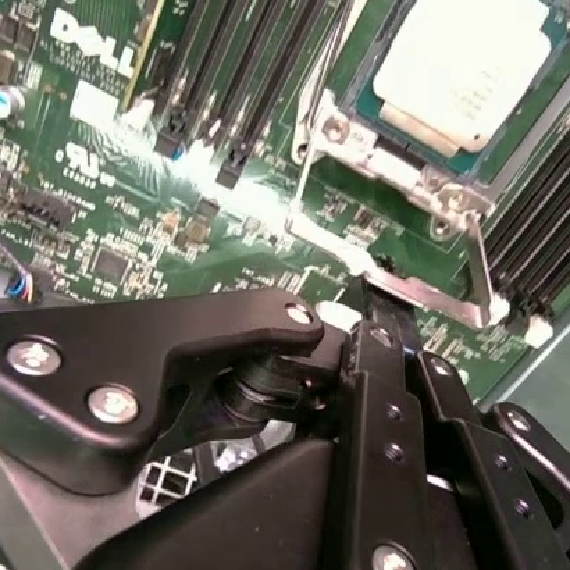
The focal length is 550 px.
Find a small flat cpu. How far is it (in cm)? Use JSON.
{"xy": [465, 70], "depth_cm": 16.5}
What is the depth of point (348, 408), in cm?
9.5
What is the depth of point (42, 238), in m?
0.202
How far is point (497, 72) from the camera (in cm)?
16.5
